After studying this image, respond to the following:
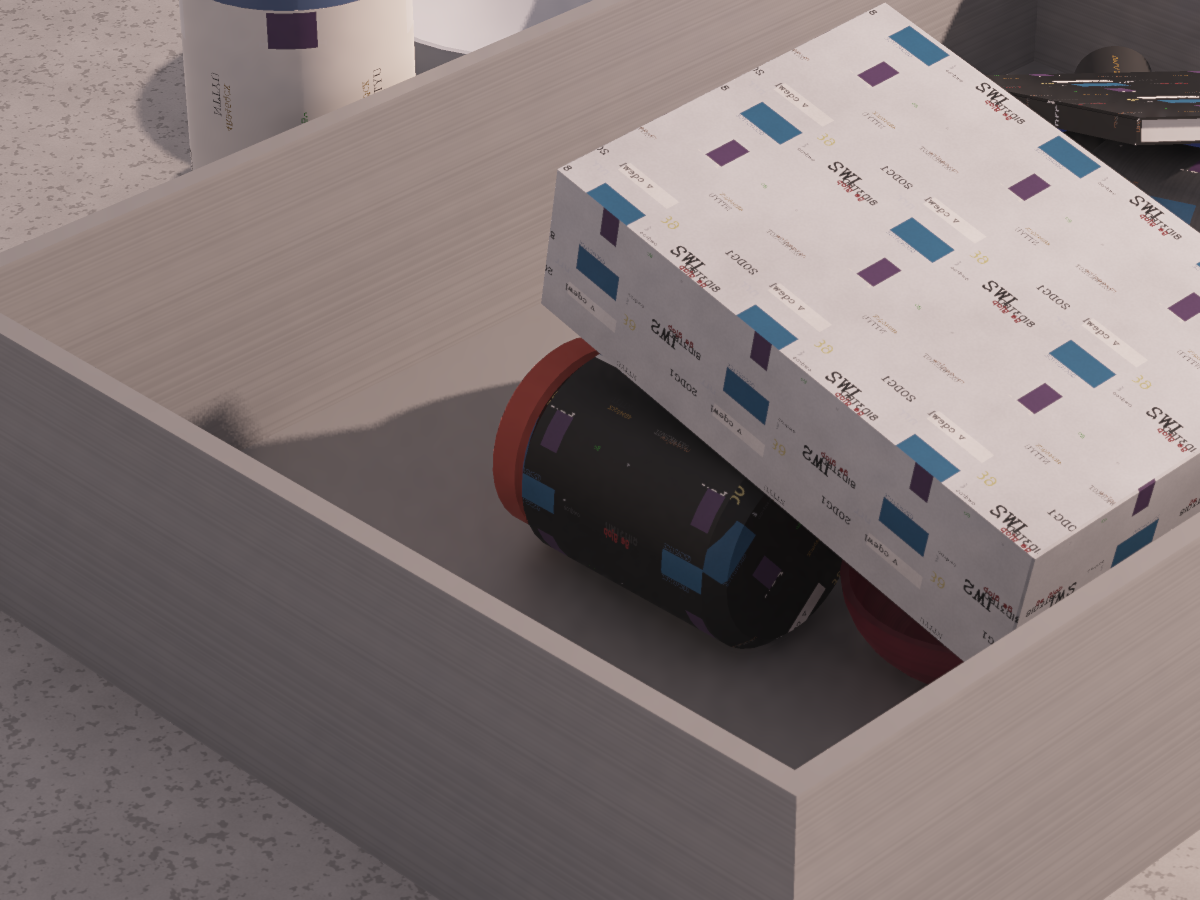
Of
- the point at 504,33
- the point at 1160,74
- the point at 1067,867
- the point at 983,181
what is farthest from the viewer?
the point at 504,33

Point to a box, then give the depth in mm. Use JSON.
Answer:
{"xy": [901, 319], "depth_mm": 1142}

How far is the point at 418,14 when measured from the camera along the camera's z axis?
1591mm

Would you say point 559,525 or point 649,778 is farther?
point 559,525

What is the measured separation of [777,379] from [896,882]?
7.52 inches

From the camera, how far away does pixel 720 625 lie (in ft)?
3.909

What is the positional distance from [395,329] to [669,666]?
222mm

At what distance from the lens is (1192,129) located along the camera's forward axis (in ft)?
4.190

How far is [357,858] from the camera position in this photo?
1128 millimetres

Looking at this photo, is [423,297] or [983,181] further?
[423,297]

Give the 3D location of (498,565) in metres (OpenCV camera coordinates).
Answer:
(-0.036, 0.041, 1.263)

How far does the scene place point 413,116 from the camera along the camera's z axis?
1.329 m

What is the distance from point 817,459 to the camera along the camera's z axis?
1.135 m

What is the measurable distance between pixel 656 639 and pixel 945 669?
0.361ft

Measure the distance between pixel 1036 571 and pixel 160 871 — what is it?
29.1 centimetres

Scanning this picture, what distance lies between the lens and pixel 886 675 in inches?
47.44

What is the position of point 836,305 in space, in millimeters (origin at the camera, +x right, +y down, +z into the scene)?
(76, -46, 1143)

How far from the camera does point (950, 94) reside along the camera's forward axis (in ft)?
4.019
